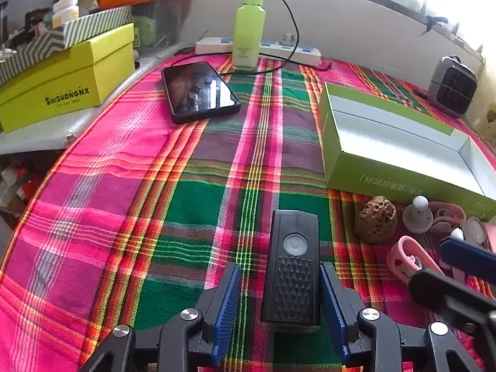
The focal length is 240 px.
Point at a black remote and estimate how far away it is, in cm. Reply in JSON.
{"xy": [290, 300], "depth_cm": 10.1}
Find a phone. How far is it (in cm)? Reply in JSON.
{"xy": [197, 93], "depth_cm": 23.4}
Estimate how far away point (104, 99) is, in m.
0.23
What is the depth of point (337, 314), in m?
0.08
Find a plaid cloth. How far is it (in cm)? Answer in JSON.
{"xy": [137, 221], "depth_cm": 13.6}
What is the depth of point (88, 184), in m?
0.15
